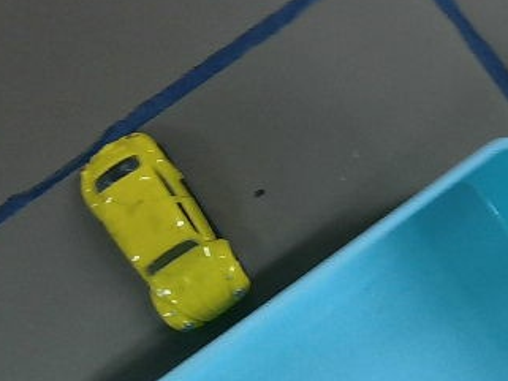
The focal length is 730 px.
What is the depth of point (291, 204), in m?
0.401
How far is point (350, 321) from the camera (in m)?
0.395
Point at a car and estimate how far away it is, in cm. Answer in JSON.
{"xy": [135, 188], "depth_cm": 36.1}
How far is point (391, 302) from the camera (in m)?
0.396
